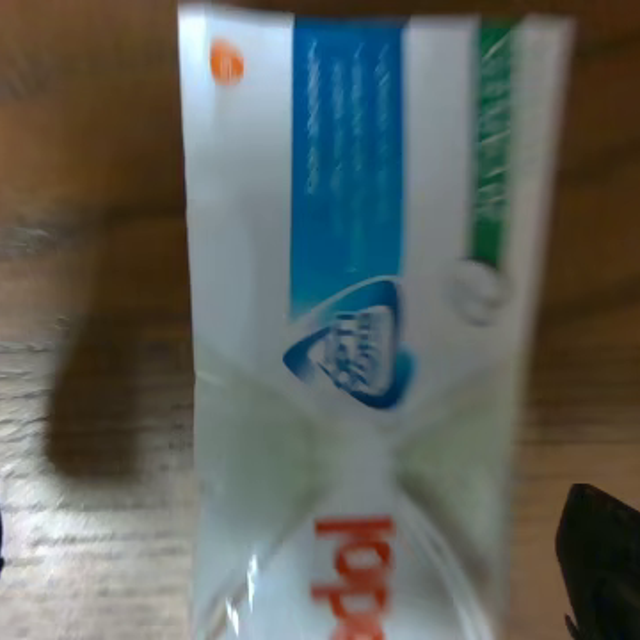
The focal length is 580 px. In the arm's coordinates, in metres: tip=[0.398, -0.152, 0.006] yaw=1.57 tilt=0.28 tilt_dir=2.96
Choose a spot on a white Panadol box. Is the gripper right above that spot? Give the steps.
White Panadol box: at (372, 125)
Where the gripper would land: (272, 484)
Offset right in the image ≈ 0.017 m
Offset up in the image ≈ 0.067 m
Image right, in the arm's axes = (cos(yaw), sin(yaw)) = (cos(1.57), sin(1.57)) = (0.001, 1.000)
Image up, in the arm's axes = (-sin(yaw), cos(yaw)) = (-1.000, 0.001)
Move = offset right × image right + offset up × image up = 0.017 × (0.001, 1.000) + 0.067 × (-1.000, 0.001) = (-0.067, 0.017) m
Goal = tip + move = (0.398, -0.152) + (-0.067, 0.017) = (0.331, -0.135) m
Length of the move = √((-0.067)² + 0.017²) = 0.069 m
Lined up (within 0.02 m)? 0.069 ≥ 0.02, so no
